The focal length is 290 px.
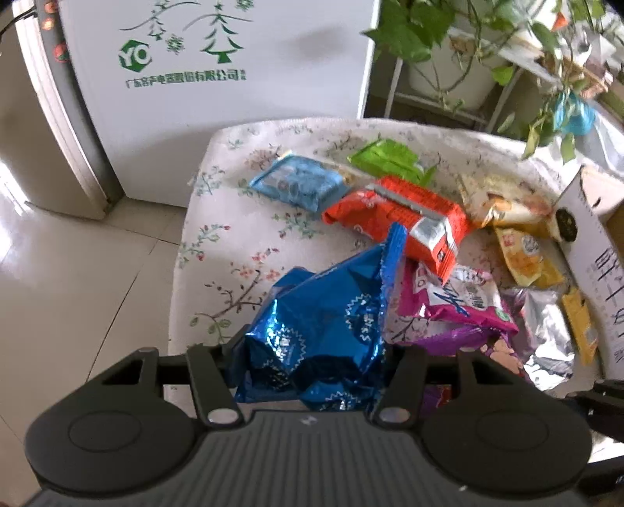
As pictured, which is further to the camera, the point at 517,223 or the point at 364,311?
the point at 517,223

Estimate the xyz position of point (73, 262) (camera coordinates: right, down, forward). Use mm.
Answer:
(-564, 1, 525)

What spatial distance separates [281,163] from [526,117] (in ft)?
1.47

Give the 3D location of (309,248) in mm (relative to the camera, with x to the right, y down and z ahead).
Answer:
(0, -10, 223)

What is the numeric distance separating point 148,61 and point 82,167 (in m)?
0.32

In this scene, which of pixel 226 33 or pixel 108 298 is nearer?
pixel 226 33

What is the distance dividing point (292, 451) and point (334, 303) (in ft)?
0.21

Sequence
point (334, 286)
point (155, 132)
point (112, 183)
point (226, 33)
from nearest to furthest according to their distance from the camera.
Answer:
1. point (334, 286)
2. point (226, 33)
3. point (155, 132)
4. point (112, 183)

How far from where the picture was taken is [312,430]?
0.181 feet

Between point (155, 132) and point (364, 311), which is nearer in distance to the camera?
point (364, 311)

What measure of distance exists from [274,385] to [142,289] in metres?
0.51

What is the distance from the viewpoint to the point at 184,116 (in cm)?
38.2

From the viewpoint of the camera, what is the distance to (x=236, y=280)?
8.02 inches

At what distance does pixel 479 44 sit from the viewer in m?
0.23

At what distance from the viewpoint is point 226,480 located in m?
0.04

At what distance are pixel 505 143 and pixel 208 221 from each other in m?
0.46

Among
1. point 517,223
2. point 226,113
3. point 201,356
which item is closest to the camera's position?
point 201,356

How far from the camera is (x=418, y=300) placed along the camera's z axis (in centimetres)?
17.8

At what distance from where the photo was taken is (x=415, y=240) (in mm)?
183

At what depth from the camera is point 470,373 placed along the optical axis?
0.07 meters

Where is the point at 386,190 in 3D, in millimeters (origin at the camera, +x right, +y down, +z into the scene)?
(62, -58, 223)

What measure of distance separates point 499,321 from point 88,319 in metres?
0.65

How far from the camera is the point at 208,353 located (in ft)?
0.30
